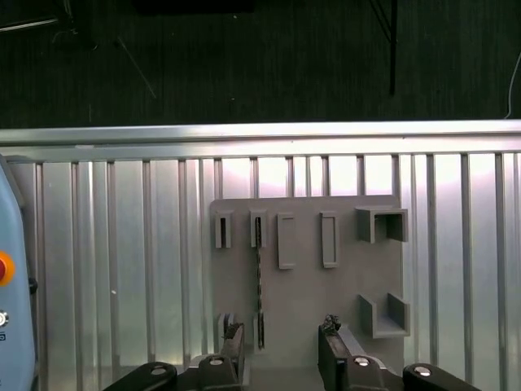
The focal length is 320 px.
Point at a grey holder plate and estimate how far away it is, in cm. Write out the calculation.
Pixel: (322, 268)
Opposite edges: (212, 286), (400, 282)
Span in the image = √((400 − 212)² + (286 − 282)²) = 188 px
Real span ≈ 20.6 cm
Depth = focal length × real span / span in the image = 320 × 20.6 / 188 = 35.1 cm
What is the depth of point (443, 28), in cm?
121.1
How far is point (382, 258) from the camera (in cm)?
35.3
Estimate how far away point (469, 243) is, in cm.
36.0
